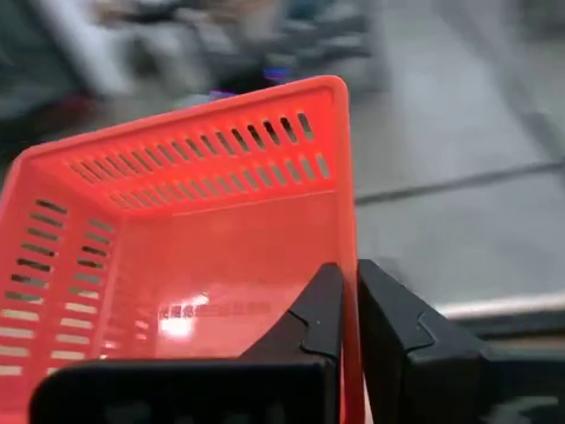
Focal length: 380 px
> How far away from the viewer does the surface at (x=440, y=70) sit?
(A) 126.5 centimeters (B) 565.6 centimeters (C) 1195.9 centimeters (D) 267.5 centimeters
D
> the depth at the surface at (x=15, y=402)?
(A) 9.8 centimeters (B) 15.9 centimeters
B
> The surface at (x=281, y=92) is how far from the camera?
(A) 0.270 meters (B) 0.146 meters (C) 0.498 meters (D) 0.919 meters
B
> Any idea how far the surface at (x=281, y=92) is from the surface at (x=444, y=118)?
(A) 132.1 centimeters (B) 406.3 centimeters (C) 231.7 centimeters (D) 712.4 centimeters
C
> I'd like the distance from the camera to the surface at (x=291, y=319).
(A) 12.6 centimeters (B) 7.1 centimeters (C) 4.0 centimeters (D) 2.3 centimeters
B
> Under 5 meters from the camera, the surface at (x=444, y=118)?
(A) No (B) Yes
B
